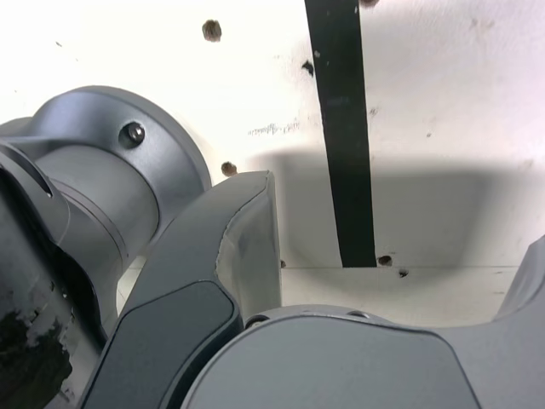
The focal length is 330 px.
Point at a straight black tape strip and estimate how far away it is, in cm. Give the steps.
Location: (343, 128)
Edge pixels: (324, 135), (367, 130)
Apparent size = √((367 - 324)² + (135 - 130)²) = 43 px
True size ≈ 2.0 cm
Depth = focal length · true size / apparent size = 330 · 2.0 / 43 = 15.3 cm
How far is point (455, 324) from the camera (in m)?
0.212
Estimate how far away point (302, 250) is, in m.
0.202
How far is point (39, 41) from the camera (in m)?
0.159
